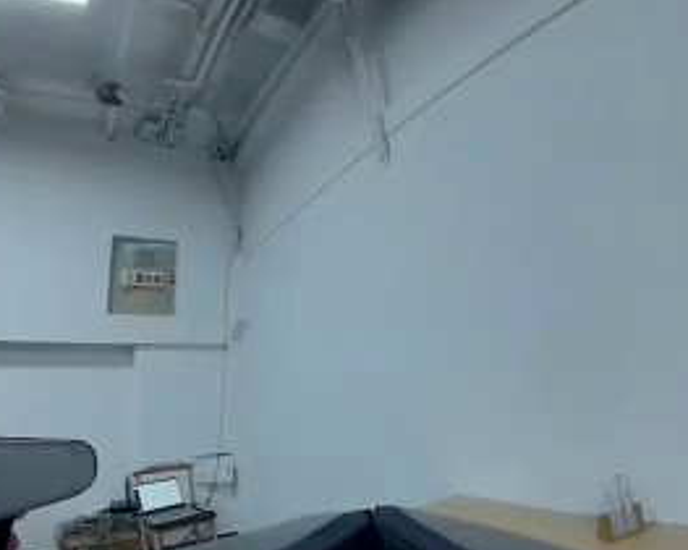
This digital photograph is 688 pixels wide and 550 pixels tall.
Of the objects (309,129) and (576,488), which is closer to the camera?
(576,488)

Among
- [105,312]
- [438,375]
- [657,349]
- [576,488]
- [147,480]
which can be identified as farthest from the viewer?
[105,312]

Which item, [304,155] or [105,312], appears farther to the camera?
[105,312]

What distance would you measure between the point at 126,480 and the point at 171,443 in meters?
0.423

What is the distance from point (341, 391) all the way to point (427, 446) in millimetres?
548

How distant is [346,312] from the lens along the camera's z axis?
1.754m

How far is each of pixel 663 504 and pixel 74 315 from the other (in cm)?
309.9

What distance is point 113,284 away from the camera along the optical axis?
261.3 cm

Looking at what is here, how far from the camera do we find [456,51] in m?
1.401

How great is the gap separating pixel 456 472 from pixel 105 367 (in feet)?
7.857

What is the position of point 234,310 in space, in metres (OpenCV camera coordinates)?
(-0.828, 0.256, 2.936)

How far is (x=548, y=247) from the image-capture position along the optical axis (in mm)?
999

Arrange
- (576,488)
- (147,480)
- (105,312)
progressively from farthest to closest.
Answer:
(105,312) → (147,480) → (576,488)

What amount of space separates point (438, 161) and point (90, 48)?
237.5 cm

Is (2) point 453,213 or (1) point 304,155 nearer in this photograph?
(2) point 453,213

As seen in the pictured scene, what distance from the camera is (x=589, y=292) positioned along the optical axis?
87.8cm

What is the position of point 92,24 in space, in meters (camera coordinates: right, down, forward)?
(-1.527, -1.534, 2.044)

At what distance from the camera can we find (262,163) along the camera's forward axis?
2.837 metres

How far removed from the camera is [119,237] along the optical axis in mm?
2717

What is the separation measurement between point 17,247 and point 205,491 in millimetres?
2115

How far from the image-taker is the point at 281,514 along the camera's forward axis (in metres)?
2.041

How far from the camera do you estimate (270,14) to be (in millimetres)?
2213

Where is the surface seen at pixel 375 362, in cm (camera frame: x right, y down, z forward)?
(12.3, 34.9, 154.3)
